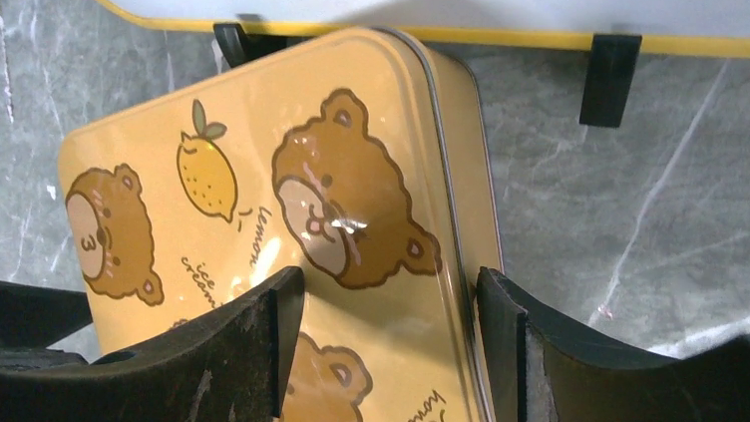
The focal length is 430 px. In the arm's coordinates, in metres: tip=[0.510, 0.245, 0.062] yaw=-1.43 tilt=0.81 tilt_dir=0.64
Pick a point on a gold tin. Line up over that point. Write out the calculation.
Gold tin: pixel (305, 164)
Where the gripper would land: (392, 276)
Offset right in the image ~ -0.023 m
Offset up in the image ~ 0.039 m
Image right, in the arm's axes = (cos(yaw), sin(yaw)) = (cos(-1.43), sin(-1.43)) = (0.140, -0.990)
Image up, in the arm's axes = (-sin(yaw), cos(yaw)) = (0.990, 0.140)
Move = offset right * image right + offset up * image up = -0.023 * (0.140, -0.990) + 0.039 * (0.990, 0.140) = (0.035, 0.028) m
Goal = tip + move = (0.510, 0.245) + (0.035, 0.028) = (0.545, 0.273) m
Length of the move = sqrt(0.035**2 + 0.028**2) = 0.045 m
Lined up before the move (within 0.02 m)? 0.045 >= 0.02, so no
